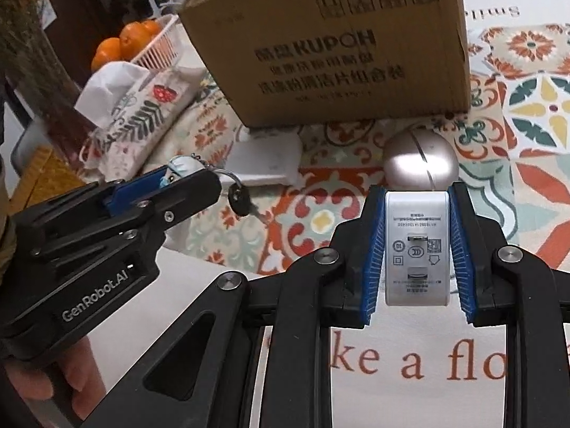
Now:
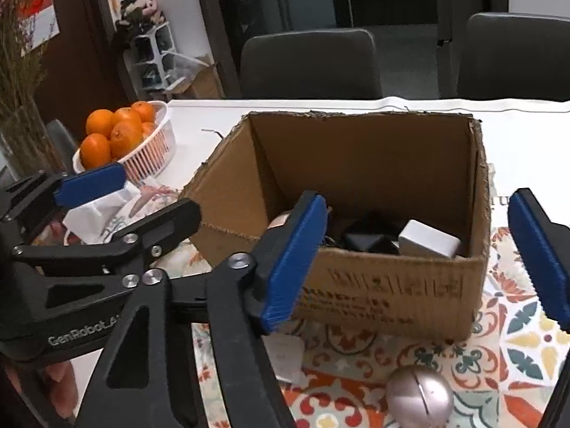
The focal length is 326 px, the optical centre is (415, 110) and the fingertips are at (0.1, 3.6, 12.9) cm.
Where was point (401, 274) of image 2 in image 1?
out of view
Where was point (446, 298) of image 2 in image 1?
[425, 5]
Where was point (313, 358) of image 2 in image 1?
[311, 158]
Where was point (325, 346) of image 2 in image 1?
[323, 143]
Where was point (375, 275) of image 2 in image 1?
out of view
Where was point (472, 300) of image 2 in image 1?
[451, 10]
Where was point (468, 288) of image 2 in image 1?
out of view
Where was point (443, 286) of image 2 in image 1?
out of view
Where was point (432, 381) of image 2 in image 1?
[431, 139]
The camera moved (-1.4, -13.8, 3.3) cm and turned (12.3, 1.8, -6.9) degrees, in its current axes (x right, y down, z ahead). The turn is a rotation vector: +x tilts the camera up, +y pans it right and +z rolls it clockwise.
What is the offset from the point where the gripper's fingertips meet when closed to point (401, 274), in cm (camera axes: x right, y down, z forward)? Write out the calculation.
Same point in image 1: out of view, so can't triangulate
Depth by eye ≈ 16.6 cm
Right of the camera ≈ -0.8 cm
Down from the camera ≈ 9.2 cm
From the fingertips = (right, down, depth) - fingertips = (-0.8, 9.2, 16.6) - (0.1, 3.6, 12.9) = (-0.9, 5.6, 3.7) cm
Between the fingers? no
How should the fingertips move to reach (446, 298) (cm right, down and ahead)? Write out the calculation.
Same point in image 1: (425, 5)
Lens distortion: too large to triangulate
Depth by eye ≈ 17.9 cm
Right of the camera ≈ 1.9 cm
Down from the camera ≈ 11.7 cm
From the fingertips = (right, down, depth) - fingertips = (1.9, 11.7, 17.9) - (0.1, 3.6, 12.9) = (1.8, 8.1, 5.0) cm
Between the fingers? no
